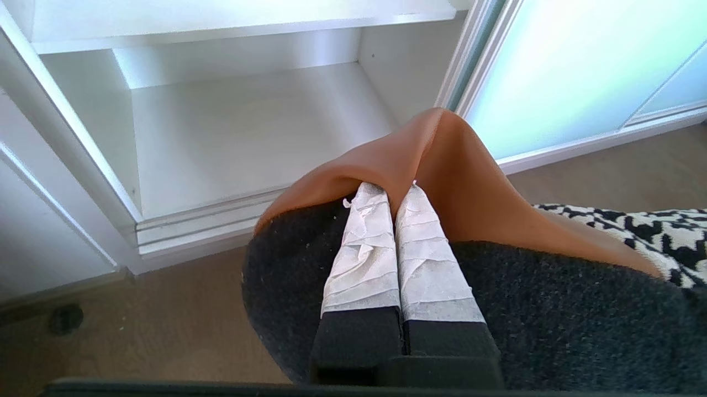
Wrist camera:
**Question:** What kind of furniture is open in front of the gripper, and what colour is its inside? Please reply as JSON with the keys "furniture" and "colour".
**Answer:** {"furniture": "cabinet with shelves", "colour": "white"}

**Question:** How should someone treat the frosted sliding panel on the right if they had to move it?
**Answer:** Slide it gently, without knocking it

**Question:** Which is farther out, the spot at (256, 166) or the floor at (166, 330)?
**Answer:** the spot at (256, 166)

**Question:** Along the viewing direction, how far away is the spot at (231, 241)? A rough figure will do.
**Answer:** 84 centimeters

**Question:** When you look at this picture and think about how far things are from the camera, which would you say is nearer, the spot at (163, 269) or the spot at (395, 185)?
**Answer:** the spot at (395, 185)

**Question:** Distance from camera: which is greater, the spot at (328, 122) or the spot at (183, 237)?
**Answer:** the spot at (328, 122)

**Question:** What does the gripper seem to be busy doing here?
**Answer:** Holding a soft brown and dark item

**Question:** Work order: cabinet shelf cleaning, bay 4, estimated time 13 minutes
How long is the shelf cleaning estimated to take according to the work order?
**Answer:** 13 minutes

